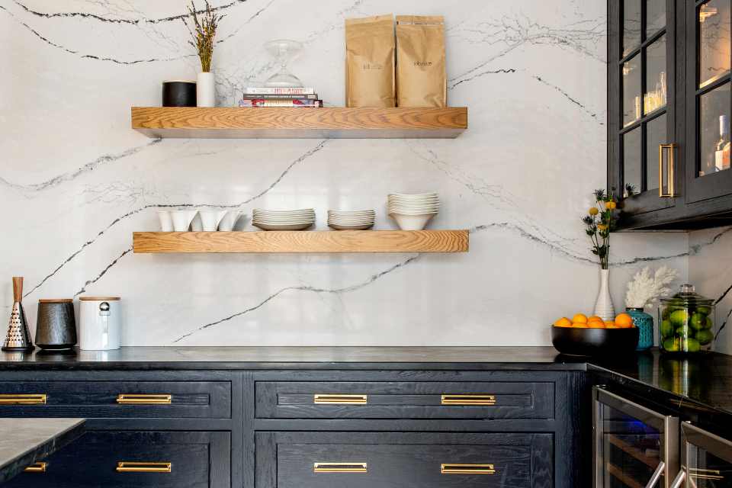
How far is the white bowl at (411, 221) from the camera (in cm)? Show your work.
Endpoints: (390, 216), (433, 216)
Actual size ≈ 16.5 cm
Size in pixels = 433 - 390 = 43 px
Focal length ≈ 710 px
Distance from the camera = focal length × actual size / size in pixels = 710 × 16.5 / 43 = 272.4 cm
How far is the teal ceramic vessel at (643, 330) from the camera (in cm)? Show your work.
Endpoints: (636, 307), (648, 349)
Actual size ≈ 17.0 cm
Size in pixels = √((648 - 636)² + (349 - 307)²) = 44 px
Distance from the camera = focal length × actual size / size in pixels = 710 × 17.0 / 44 = 274.3 cm
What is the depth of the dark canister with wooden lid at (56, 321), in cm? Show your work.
Endpoints: (55, 298), (55, 351)
Actual size ≈ 20.0 cm
Size in pixels = 351 - 298 = 53 px
Distance from the camera = focal length × actual size / size in pixels = 710 × 20.0 / 53 = 267.9 cm
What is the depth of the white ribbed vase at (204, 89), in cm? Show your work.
Endpoints: (205, 72), (206, 107)
Actual size ≈ 13.9 cm
Size in pixels = √((206 - 205)² + (107 - 72)²) = 35 px
Distance from the camera = focal length × actual size / size in pixels = 710 × 13.9 / 35 = 282.0 cm
